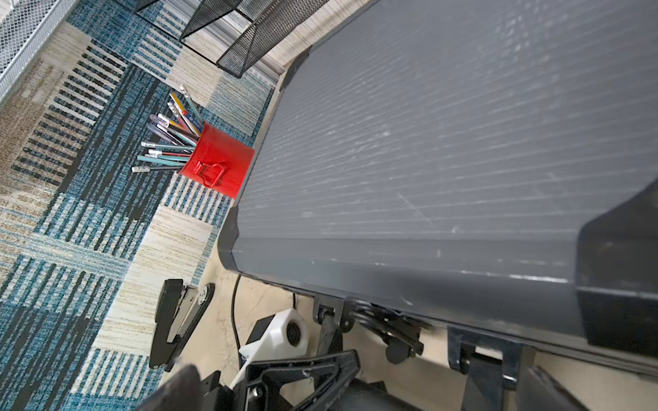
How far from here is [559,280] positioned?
81 millimetres

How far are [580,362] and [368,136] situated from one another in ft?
0.49

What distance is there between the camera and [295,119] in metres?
0.28

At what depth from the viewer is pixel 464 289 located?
10.4cm

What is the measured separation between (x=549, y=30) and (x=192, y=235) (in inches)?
27.86

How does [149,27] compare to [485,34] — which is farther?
[149,27]

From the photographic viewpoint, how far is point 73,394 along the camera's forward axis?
59.9 cm

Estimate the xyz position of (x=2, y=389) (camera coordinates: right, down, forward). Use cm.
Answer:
(-49.5, 26.2, 55.2)

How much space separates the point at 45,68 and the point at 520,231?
75.4cm

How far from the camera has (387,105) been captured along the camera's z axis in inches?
7.02

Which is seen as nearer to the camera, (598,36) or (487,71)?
(598,36)

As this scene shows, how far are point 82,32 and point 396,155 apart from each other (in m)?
0.71

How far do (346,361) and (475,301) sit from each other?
0.13 m

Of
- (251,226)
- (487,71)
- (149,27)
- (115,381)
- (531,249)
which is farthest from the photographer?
(149,27)

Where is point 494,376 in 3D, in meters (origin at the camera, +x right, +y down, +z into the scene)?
(0.075, 0.072, 0.140)

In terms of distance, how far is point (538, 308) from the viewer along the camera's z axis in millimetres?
86

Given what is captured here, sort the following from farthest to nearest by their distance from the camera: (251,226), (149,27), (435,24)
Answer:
(149,27)
(251,226)
(435,24)

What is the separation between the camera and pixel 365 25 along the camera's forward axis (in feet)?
0.82

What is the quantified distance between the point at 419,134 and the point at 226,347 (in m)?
0.40

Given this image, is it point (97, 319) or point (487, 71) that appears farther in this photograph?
point (97, 319)

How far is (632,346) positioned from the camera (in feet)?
0.23

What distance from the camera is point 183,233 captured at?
0.70m

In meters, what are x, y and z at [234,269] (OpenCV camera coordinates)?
(-0.074, 0.048, 0.270)
